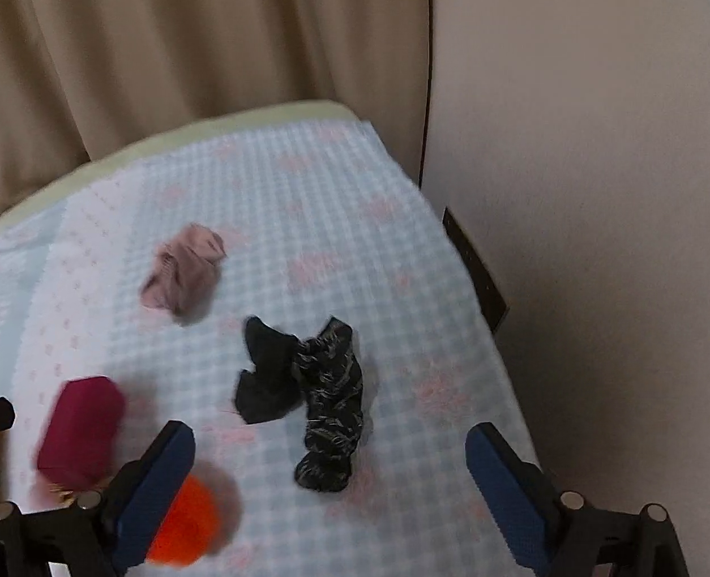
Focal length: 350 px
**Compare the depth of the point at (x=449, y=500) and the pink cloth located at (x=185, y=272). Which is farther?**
The pink cloth located at (x=185, y=272)

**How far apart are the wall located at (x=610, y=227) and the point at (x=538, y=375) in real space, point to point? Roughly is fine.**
~0.24m

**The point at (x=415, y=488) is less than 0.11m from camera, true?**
No

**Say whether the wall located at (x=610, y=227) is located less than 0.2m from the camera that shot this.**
No

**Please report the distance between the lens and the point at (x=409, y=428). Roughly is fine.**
~0.23m

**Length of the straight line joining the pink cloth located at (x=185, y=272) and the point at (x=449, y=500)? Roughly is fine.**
~0.28m

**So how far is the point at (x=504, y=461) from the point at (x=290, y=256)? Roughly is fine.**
~0.28m

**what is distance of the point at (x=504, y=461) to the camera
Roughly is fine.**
~0.08m

